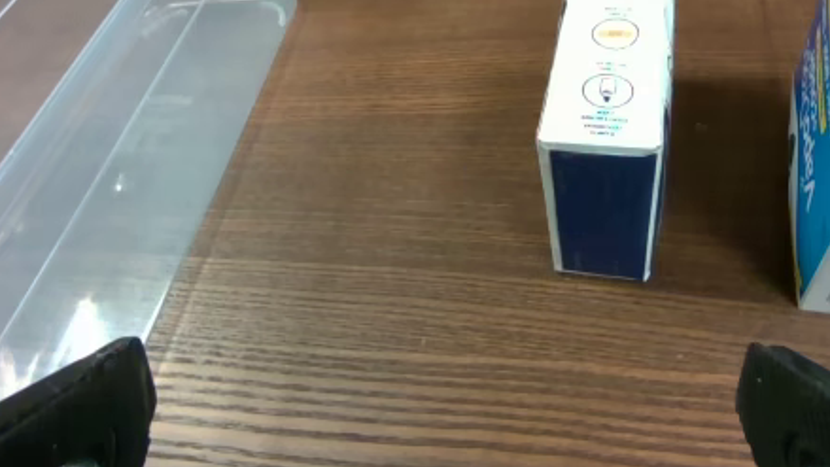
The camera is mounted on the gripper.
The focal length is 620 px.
What is the remaining forward travel for the fingers to reach the container near (95, 108)?

0.130 m.

The container near (95, 108) is on the left or the right of the end effector?

Left.

